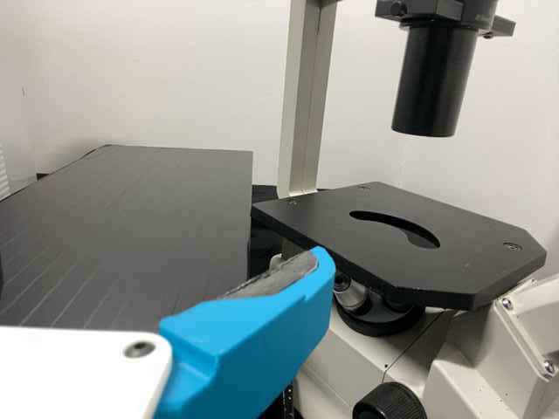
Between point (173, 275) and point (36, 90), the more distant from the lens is point (36, 90).
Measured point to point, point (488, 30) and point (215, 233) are 0.269 m apart.
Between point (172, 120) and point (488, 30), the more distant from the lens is point (172, 120).
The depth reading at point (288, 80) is 0.389 m.
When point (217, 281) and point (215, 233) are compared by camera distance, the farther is point (215, 233).
